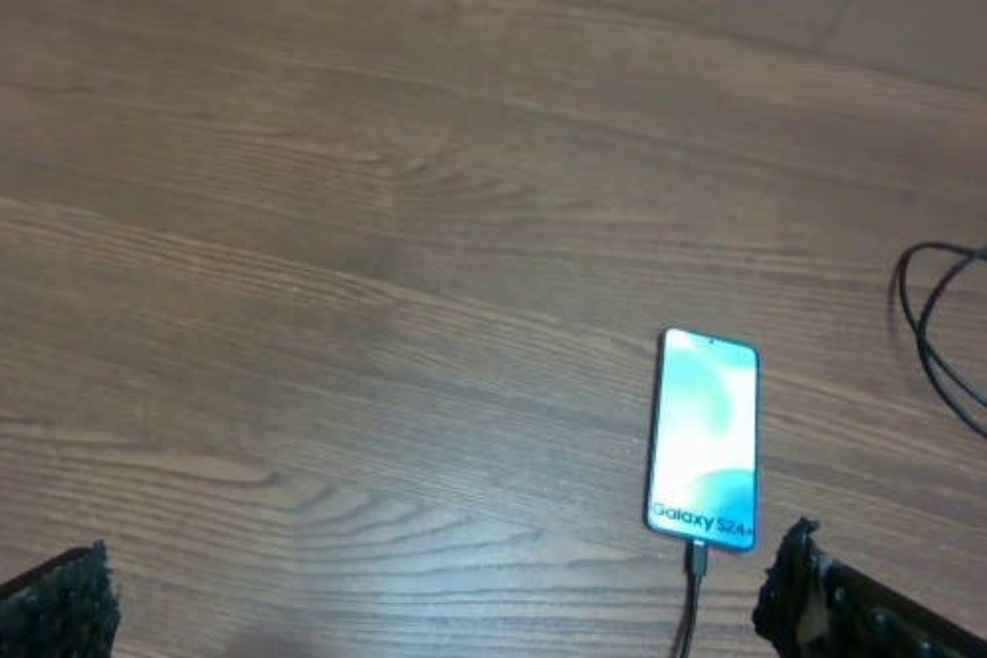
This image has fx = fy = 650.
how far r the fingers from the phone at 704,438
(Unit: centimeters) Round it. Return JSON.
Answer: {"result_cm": 42}
